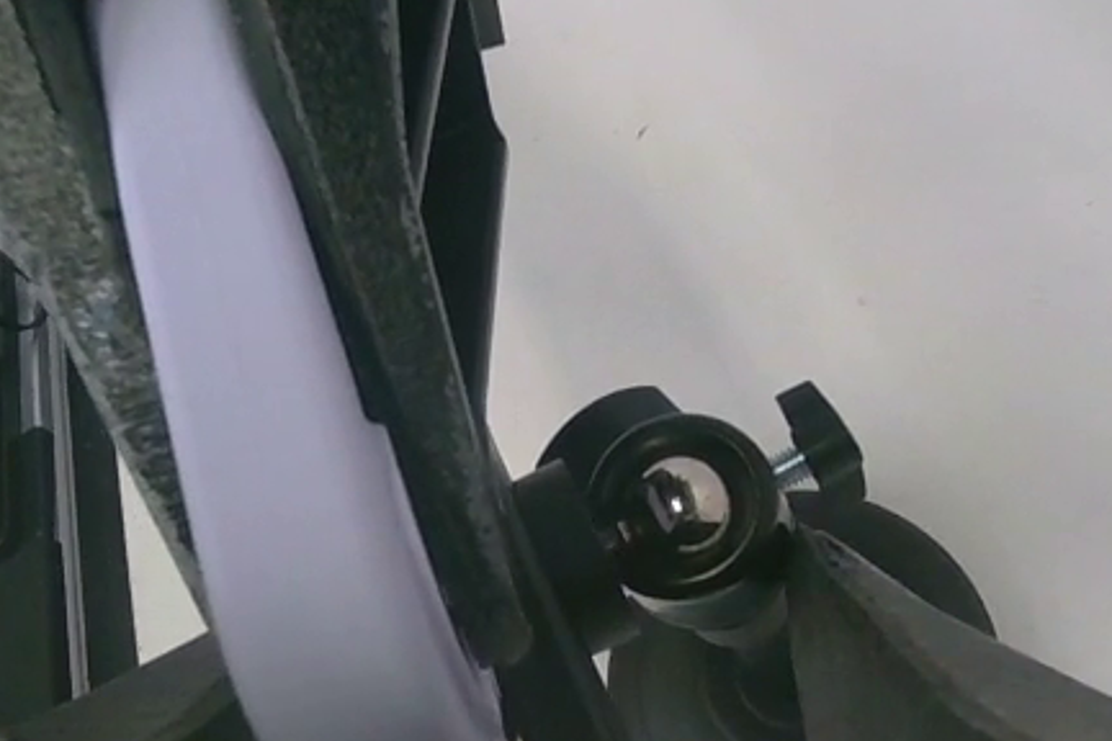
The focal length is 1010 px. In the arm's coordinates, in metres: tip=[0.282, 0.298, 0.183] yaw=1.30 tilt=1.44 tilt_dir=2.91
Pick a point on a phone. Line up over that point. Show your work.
Phone: pixel (256, 456)
Going straight down, the gripper lands at: (585, 561)
Error right in the picture ≈ 0.006 m (as if seen from straight overhead; perspective puts the point's pixel left of the landing spot)
Error up in the picture ≈ -0.029 m (as if seen from straight overhead; perspective puts the point's pixel above the landing spot)
Picture right, in the arm's axes = (cos(yaw), sin(yaw)) = (cos(1.30), sin(1.30)) = (0.267, 0.964)
Picture up, in the arm's axes = (-sin(yaw), cos(yaw)) = (-0.964, 0.267)
Move = error right × picture right + error up × picture up = 0.006 × (0.267, 0.964) + (-0.029) × (-0.964, 0.267) = (0.030, -0.002) m
New position = tip + move = (0.282, 0.298) + (0.030, -0.002) = (0.312, 0.296) m
Length of the move = √(0.030² + (-0.002)²) = 0.030 m
Lined up to begin with (within 0.02 m)? 0.030 ≥ 0.02, so no
